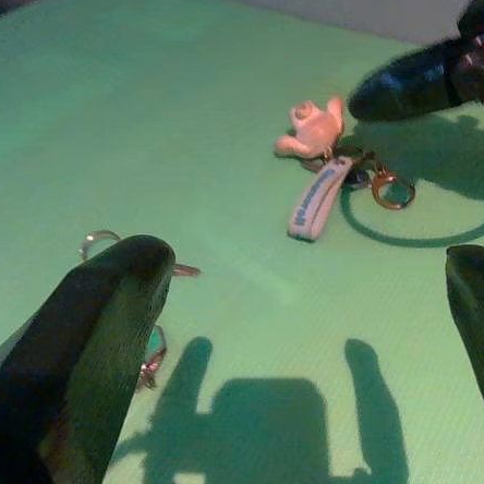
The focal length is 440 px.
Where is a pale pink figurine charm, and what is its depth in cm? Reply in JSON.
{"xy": [314, 130], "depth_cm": 27.2}
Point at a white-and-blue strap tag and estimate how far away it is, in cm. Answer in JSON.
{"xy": [316, 197], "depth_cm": 24.3}
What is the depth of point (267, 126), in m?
0.300
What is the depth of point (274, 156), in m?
0.280
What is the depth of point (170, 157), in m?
0.286
